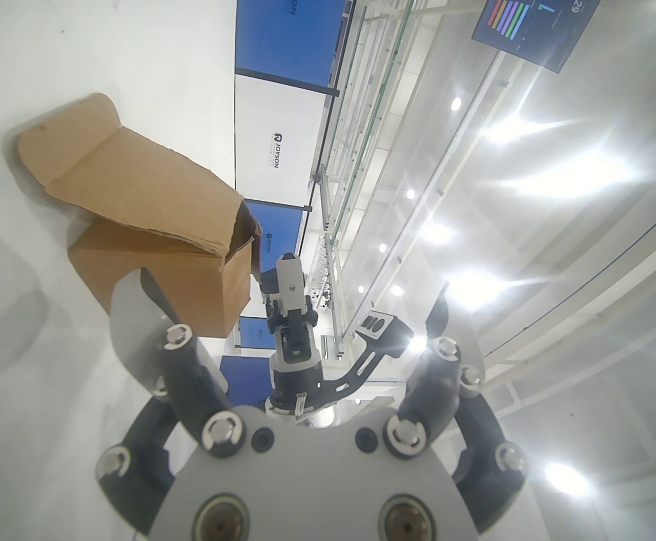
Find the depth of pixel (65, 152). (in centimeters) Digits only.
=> 10.2
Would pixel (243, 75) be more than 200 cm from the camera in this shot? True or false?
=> true
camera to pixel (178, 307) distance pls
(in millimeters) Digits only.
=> 157
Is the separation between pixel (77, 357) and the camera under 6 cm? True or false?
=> false
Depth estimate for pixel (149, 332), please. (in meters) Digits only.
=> 0.082
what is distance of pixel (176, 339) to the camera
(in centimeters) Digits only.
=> 8.1
